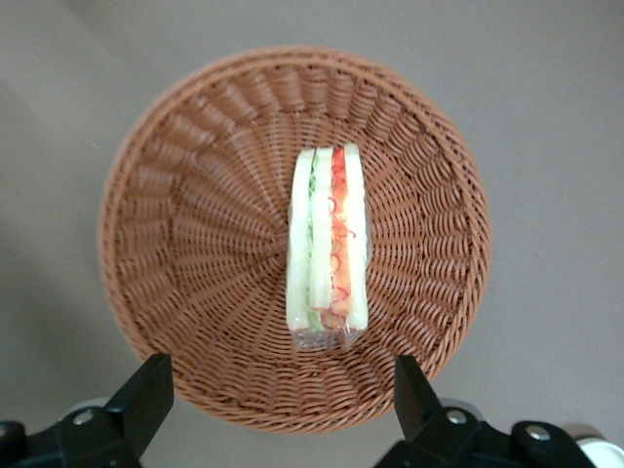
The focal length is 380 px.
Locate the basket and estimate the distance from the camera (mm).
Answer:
(195,195), 319 mm

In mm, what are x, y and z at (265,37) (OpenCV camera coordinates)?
(-42, -171, 319)

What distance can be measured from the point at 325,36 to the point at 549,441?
321 millimetres

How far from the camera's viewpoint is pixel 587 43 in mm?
322

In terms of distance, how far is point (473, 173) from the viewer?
0.273 meters

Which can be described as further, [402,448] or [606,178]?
[606,178]

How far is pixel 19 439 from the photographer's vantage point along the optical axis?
0.328ft

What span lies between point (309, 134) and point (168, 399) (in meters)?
0.228

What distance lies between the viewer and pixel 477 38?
321 millimetres

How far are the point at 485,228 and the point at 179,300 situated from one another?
254 millimetres

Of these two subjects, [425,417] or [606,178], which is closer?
[425,417]

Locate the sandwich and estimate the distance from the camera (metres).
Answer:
(327, 248), 0.226 metres

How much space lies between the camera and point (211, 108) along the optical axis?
11.37 inches

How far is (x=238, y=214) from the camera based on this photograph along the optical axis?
319mm

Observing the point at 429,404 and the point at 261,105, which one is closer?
the point at 429,404

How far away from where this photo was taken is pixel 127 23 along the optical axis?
31.5 centimetres

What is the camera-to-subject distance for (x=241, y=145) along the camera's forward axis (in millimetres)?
314

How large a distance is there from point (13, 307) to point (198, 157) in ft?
0.725

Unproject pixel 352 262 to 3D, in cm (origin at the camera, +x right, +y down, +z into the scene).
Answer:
(2.2, 1.4, 22.5)
